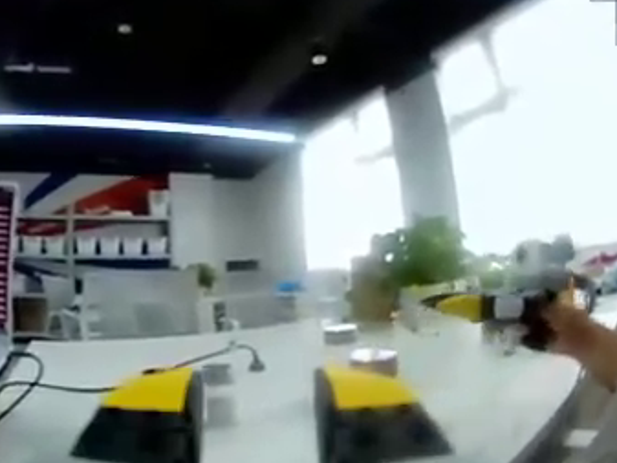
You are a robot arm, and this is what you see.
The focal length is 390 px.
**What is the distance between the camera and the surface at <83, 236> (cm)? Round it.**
460 cm

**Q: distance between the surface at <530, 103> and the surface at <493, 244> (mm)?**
1070 mm

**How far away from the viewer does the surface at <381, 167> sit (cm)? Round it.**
376 cm

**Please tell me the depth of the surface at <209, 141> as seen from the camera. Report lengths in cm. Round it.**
510 cm

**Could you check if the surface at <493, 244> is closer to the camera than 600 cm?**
yes

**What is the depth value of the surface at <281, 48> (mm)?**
3012 mm

